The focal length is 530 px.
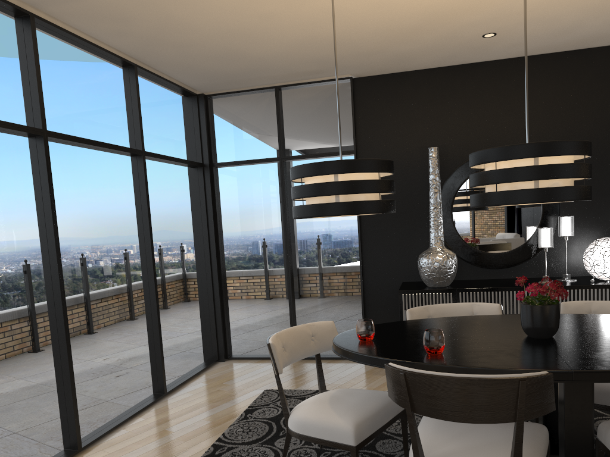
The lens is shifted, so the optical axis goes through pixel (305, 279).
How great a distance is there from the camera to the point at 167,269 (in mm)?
4663

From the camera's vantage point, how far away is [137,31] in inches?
138

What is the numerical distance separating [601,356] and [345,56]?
10.4ft

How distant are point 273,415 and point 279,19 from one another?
273 centimetres

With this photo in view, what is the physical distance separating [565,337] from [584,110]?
293 cm

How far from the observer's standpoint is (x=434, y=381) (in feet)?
6.47

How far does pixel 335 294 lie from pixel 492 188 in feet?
9.58

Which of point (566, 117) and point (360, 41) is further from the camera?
point (566, 117)

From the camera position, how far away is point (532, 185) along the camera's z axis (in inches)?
92.1

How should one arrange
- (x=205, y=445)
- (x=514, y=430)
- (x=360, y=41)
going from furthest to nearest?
1. (x=360, y=41)
2. (x=205, y=445)
3. (x=514, y=430)

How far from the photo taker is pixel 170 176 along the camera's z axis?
4.76m

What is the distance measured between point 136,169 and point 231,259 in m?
1.54

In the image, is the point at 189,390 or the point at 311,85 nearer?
the point at 189,390

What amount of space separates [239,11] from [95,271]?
78.1 inches

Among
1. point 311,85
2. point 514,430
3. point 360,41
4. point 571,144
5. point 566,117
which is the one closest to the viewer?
point 514,430

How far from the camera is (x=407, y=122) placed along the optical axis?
16.2ft

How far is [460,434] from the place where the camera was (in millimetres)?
2284

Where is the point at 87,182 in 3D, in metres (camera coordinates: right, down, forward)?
(-1.51, -0.67, 3.64)

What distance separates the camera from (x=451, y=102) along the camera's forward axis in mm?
4811

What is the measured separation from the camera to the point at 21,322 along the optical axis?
304 cm

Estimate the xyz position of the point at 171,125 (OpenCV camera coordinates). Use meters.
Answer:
(-1.22, -1.41, 4.81)

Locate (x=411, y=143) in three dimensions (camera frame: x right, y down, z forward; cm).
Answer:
(100, -128, 494)
